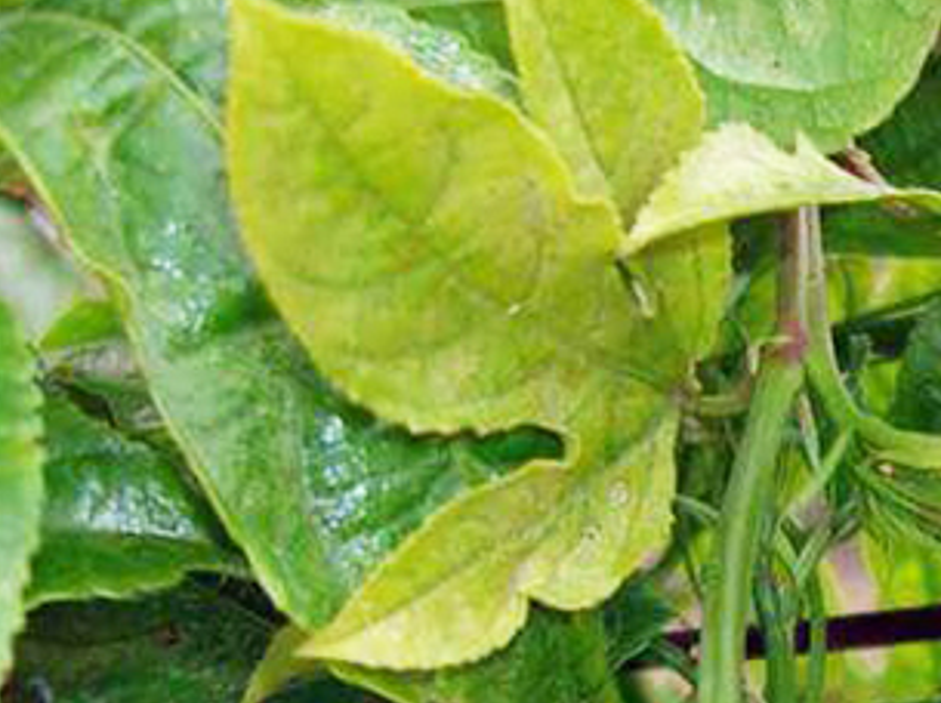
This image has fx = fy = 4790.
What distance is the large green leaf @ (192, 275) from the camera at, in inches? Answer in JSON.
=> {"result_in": 12.7}
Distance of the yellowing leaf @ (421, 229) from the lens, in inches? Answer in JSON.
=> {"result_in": 12.3}
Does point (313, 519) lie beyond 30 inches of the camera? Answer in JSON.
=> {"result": false}
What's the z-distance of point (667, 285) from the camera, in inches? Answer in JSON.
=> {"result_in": 13.1}
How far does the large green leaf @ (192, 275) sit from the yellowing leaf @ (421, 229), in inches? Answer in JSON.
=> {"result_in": 0.8}
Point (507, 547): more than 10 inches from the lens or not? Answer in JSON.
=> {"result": true}
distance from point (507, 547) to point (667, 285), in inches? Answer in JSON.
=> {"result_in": 0.9}
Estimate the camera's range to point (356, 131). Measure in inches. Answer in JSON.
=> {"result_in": 11.9}
